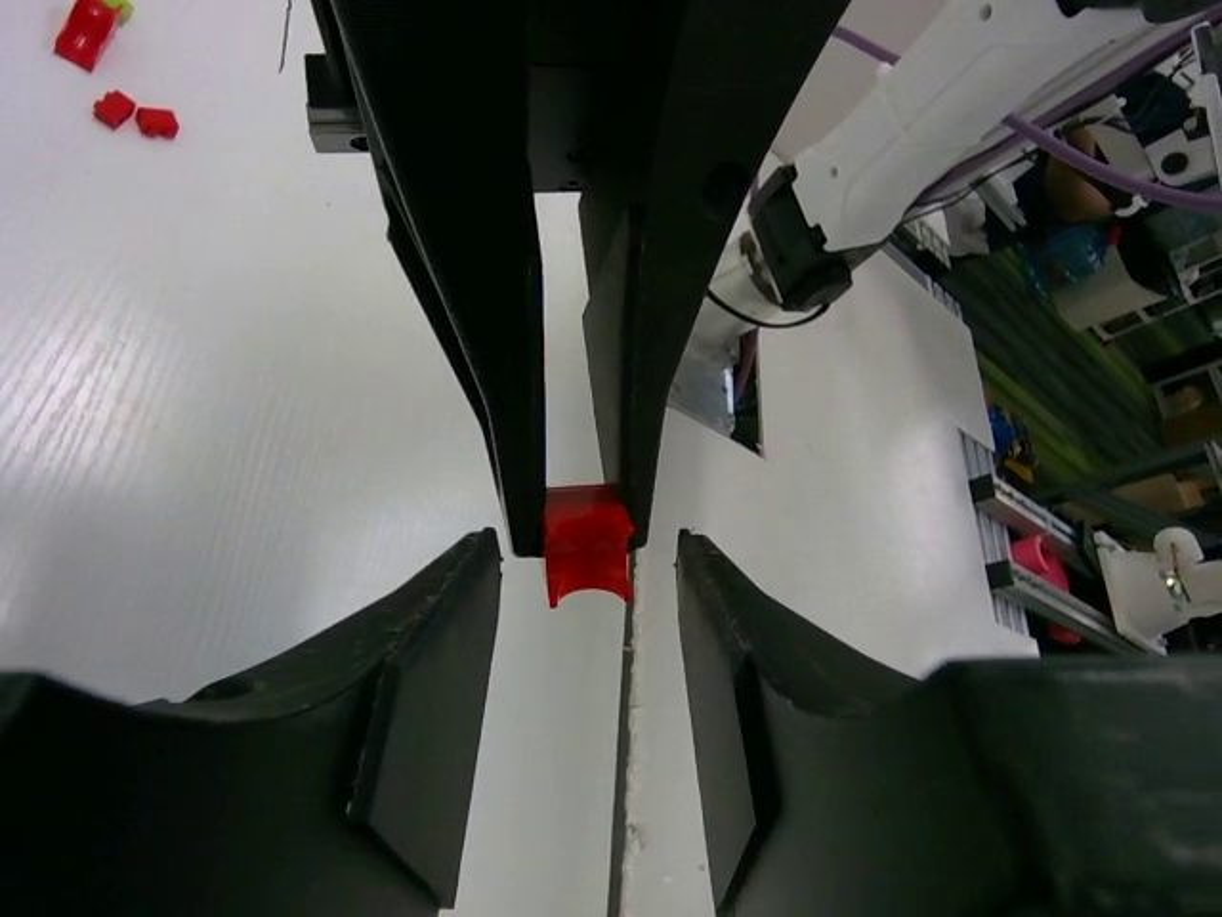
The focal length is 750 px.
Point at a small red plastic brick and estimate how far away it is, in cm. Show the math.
Position in the image: (587, 526)
Edge pixels: (589, 486), (589, 587)
Apparent size = 587 - 486 = 101 px
True size ≈ 2.1 cm
Depth = focal length * true size / apparent size = 750 * 2.1 / 101 = 15.6 cm
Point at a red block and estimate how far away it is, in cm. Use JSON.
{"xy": [86, 33], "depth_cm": 35.3}
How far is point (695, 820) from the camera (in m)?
0.44
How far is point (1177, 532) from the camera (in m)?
0.99
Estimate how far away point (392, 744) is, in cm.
8.6
